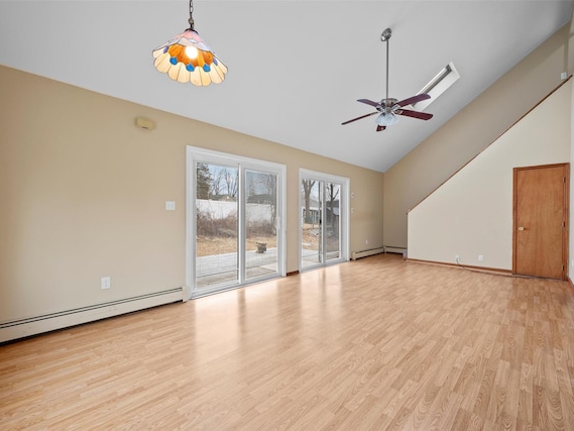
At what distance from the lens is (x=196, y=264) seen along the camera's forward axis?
13.0 ft

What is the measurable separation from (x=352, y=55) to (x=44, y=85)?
3749 millimetres

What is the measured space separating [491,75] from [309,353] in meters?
7.57

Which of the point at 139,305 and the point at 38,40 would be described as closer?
the point at 38,40

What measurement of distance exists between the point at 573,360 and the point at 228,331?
9.97ft

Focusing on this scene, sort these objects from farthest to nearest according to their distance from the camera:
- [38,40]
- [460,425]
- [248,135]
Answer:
[248,135] > [38,40] > [460,425]

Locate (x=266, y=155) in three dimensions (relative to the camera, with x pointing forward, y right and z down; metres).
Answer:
(4.87, -0.38, -1.11)

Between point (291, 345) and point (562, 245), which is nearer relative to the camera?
point (291, 345)

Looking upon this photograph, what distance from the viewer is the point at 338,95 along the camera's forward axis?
4489 mm

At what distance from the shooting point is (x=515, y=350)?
7.95 ft

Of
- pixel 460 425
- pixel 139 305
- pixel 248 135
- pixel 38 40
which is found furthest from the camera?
pixel 248 135

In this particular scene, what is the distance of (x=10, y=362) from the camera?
7.08 feet

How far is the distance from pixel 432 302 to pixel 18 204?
16.4 ft

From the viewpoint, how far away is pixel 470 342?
2.57 metres

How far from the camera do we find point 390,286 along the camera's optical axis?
180 inches

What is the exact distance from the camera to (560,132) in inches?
195

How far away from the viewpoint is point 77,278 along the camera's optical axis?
282 cm

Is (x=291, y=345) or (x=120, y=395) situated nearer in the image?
(x=120, y=395)

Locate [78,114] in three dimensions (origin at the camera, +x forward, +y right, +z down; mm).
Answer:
(2831, -2315, -1117)

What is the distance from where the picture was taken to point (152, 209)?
3427mm

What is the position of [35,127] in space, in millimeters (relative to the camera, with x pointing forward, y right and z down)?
(2579, -2550, -890)

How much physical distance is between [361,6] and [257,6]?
1.30 metres

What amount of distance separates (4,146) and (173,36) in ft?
6.36
